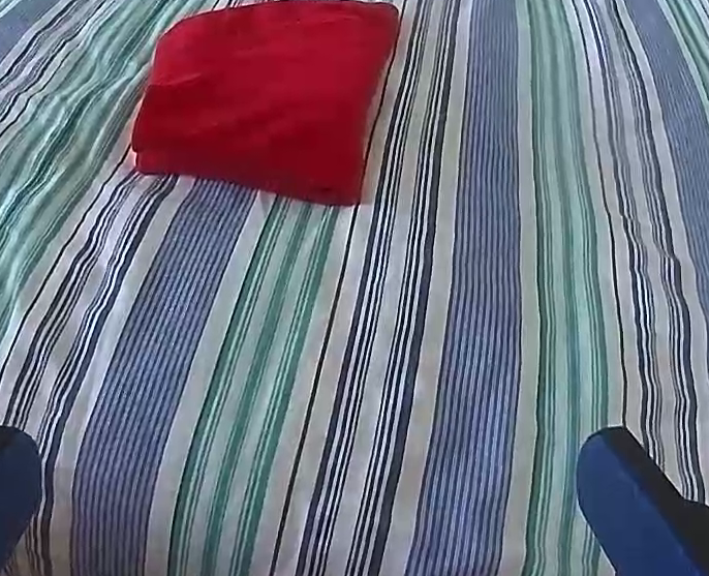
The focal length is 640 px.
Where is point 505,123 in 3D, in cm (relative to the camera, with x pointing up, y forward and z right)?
(14.1, 53.3, 13.4)

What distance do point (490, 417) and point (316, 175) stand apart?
8.20 inches

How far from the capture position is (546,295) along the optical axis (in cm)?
44.1

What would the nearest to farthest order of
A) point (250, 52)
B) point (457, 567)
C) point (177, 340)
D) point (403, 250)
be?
point (457, 567), point (177, 340), point (403, 250), point (250, 52)

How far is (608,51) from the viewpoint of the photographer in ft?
1.98

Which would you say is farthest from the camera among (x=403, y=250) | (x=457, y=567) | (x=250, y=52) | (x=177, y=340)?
(x=250, y=52)

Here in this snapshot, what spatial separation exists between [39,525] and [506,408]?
30.5cm

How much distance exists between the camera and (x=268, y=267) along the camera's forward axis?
0.42 m

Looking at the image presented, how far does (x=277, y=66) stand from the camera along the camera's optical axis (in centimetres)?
50.0

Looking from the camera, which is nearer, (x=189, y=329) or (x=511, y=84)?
(x=189, y=329)

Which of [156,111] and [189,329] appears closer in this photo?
[189,329]

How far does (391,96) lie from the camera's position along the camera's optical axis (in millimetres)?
536

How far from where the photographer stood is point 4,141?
486mm

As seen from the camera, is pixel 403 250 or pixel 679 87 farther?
pixel 679 87

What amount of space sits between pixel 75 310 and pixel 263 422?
0.499 ft

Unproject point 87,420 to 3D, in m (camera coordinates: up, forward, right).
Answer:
(-0.084, 0.363, -0.163)

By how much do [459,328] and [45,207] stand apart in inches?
12.61

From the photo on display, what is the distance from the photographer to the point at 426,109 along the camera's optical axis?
530mm

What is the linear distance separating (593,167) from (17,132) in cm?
50.5

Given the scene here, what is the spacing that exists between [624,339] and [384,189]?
208 millimetres

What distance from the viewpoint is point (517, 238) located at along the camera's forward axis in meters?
0.46

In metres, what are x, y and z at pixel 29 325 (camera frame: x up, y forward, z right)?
(-0.028, 0.390, -0.218)

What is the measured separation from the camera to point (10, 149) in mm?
481
